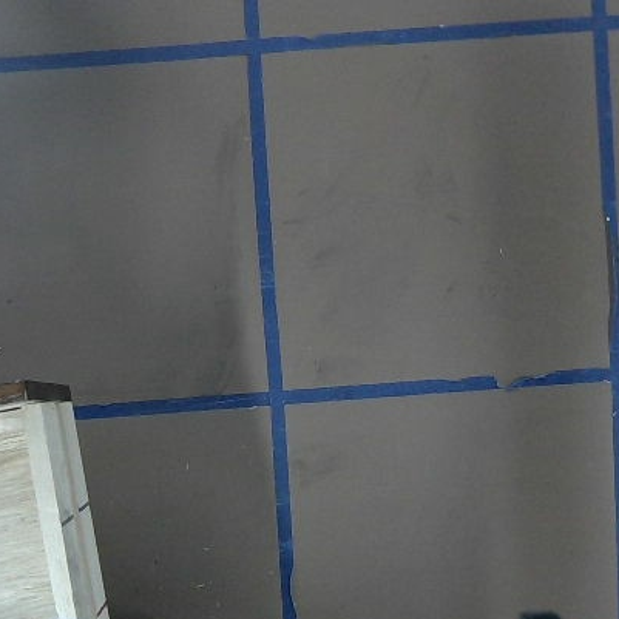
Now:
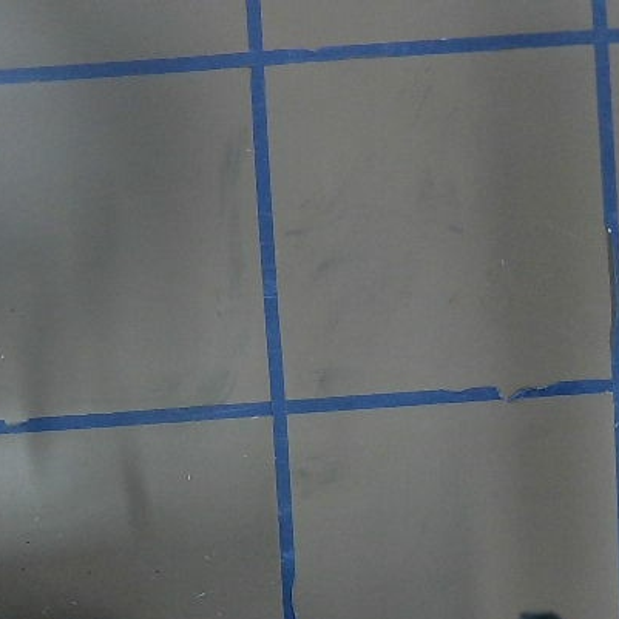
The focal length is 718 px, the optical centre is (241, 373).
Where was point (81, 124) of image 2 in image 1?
[76, 113]
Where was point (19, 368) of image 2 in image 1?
[16, 358]
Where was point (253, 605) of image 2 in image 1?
[252, 596]
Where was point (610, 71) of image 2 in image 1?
[609, 58]
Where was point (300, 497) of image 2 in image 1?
[298, 487]
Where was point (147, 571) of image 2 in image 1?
[145, 562]
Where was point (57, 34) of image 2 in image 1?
[53, 22]
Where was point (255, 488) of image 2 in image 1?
[253, 478]
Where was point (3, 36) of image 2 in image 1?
out of view
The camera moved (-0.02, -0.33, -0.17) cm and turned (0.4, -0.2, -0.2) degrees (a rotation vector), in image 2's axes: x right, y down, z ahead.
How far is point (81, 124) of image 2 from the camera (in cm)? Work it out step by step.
In image 1: (76, 113)
Lens distortion: small
Corrected for the turn = (76, 113) rotated by (-0.4, 0.2, 0.2) degrees = (80, 118)
Disparity in y = 118 - 124 = -6 px, too small to triangulate
Depth ≈ 48.7 cm
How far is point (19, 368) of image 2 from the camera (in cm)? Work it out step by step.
In image 1: (16, 358)
Lens distortion: small
Corrected for the turn = (16, 358) rotated by (-0.4, 0.2, 0.2) degrees = (19, 362)
Disparity in y = 362 - 368 = -6 px, too small to triangulate
Depth ≈ 49.3 cm
